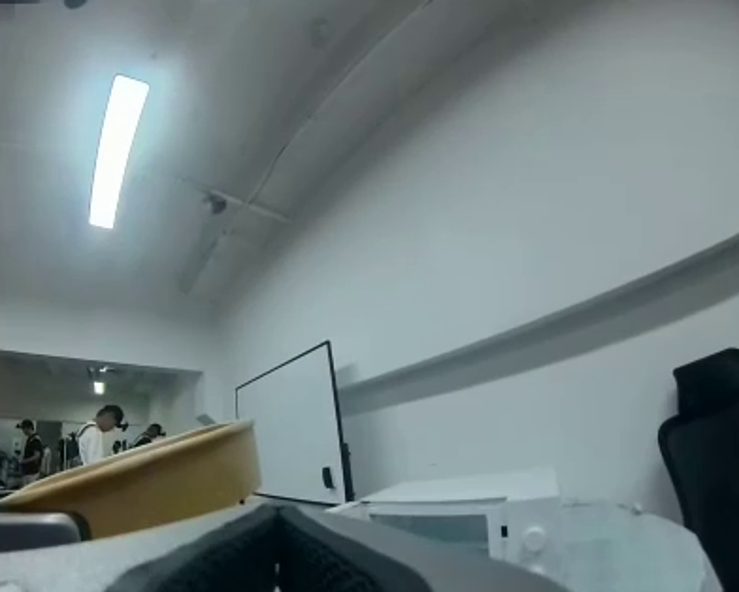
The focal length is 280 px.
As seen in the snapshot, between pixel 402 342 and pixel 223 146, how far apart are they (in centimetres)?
184.0

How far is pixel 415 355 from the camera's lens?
1.404 metres

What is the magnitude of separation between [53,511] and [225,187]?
2.554m

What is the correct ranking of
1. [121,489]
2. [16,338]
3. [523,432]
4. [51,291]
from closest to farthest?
[121,489] < [523,432] < [16,338] < [51,291]

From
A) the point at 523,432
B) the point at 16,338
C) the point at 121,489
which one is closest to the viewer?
the point at 121,489

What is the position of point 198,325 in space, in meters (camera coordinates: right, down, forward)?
(-1.994, 0.281, 2.963)

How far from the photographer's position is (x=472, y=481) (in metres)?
0.654

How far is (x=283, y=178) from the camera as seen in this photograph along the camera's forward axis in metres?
2.208

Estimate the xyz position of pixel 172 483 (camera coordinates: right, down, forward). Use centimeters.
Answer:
(-9.0, 8.8, 9.3)

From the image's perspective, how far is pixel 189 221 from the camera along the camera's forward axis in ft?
7.569

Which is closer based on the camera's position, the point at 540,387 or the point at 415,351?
the point at 540,387

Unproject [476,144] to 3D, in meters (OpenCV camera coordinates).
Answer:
(0.573, -0.788, 1.502)

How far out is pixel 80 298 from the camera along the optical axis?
2018mm

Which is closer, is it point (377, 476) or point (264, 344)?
point (377, 476)

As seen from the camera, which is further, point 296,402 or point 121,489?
point 296,402

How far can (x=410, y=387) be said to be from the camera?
1.531 m

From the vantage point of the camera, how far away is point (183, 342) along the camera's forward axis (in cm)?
272.2

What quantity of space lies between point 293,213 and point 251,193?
1.354 feet

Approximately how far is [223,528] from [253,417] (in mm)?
2138

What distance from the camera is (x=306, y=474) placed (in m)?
1.379

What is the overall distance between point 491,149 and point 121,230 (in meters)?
2.931

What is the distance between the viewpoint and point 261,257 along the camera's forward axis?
2.749m

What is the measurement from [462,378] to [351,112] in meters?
1.805
